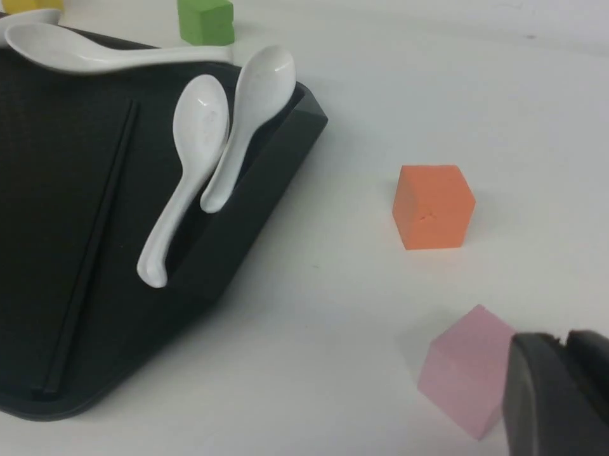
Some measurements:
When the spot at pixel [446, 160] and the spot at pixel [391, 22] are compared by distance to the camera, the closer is the spot at pixel [446, 160].
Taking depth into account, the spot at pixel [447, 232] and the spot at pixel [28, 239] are 224 millimeters apart.
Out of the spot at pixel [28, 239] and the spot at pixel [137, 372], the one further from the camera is the spot at pixel [28, 239].
